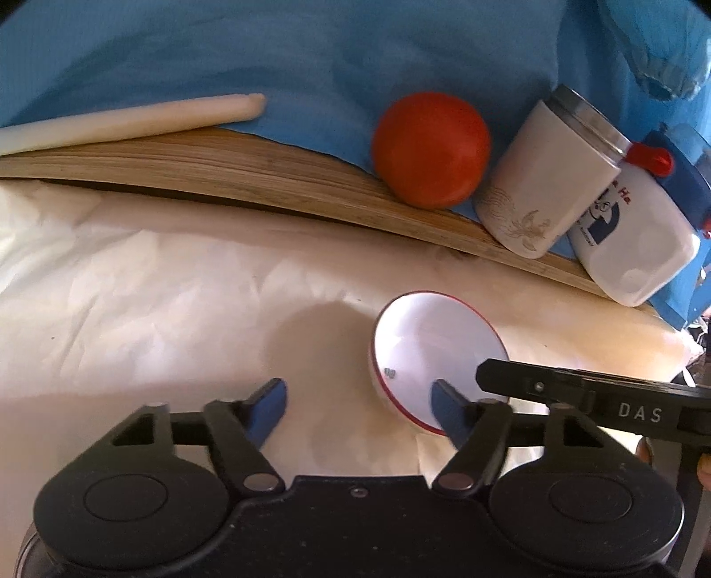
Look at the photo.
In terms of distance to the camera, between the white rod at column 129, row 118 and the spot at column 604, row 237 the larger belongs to the spot at column 604, row 237.
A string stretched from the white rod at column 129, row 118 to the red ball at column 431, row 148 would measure one hundred eighty-four millimetres.
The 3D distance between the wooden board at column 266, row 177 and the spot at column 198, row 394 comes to one hundred twenty-four millimetres.
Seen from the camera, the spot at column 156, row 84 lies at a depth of one hundred fifty-seven millimetres.
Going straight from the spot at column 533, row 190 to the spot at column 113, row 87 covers two hundred eighty-six millimetres.
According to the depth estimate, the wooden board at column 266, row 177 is one hundred seventy-two millimetres from the camera.
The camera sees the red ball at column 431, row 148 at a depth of one hundred sixty millimetres.
